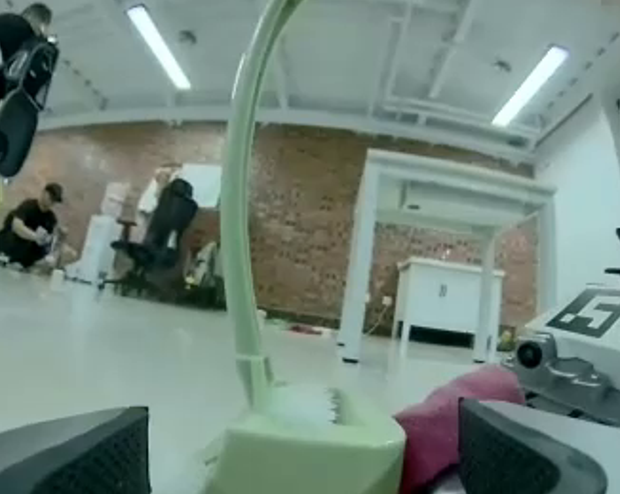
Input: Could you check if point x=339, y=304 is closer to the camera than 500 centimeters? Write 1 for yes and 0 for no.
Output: 1
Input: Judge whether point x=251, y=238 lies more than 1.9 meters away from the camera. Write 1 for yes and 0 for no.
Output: 1
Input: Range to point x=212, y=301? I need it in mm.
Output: The depth is 2930 millimeters.
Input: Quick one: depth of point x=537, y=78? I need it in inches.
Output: Roughly 80 inches.
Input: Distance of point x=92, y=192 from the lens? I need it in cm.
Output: 357 centimeters, roughly.
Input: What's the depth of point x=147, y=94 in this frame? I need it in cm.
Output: 376 centimeters from the camera.
